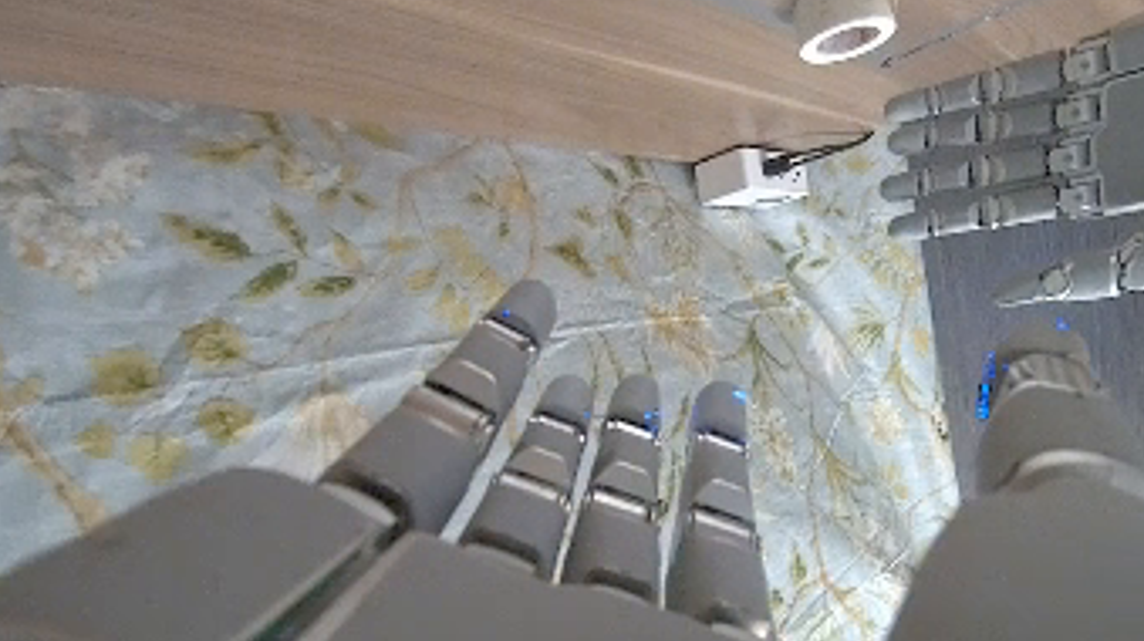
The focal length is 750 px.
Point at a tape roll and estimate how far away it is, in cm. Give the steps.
Position in the image: (852, 18)
Endpoints: (795, 30), (893, 5)
Apparent size = √((893 − 795)² + (30 − 5)²) = 101 px
True size ≈ 6.4 cm
Distance from the camera = focal length × true size / apparent size = 750 × 6.4 / 101 = 47.5 cm
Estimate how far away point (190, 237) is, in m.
0.459
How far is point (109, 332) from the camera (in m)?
0.422
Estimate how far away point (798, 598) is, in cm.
78.0
